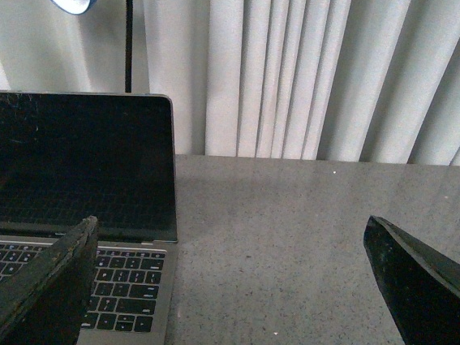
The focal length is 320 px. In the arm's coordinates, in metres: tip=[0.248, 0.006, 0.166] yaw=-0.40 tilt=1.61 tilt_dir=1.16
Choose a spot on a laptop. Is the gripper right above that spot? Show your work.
Laptop: at (63, 183)
Going straight down, the gripper lands: below the picture
Offset right in the picture ≈ -0.171 m
Offset up in the picture ≈ 0.240 m
Picture right, in the arm's axes = (cos(yaw), sin(yaw)) = (cos(-0.40), sin(-0.40)) = (0.921, -0.389)
Picture up, in the arm's axes = (-sin(yaw), cos(yaw)) = (0.389, 0.921)
Move = offset right × picture right + offset up × picture up = -0.171 × (0.921, -0.389) + 0.240 × (0.389, 0.921) = (-0.064, 0.288) m
New position = tip + move = (0.248, 0.006) + (-0.064, 0.288) = (0.184, 0.294) m
Length of the move = √((-0.064)² + 0.288²) = 0.295 m
Lined up (within 0.02 m)? 0.295 ≥ 0.02, so no
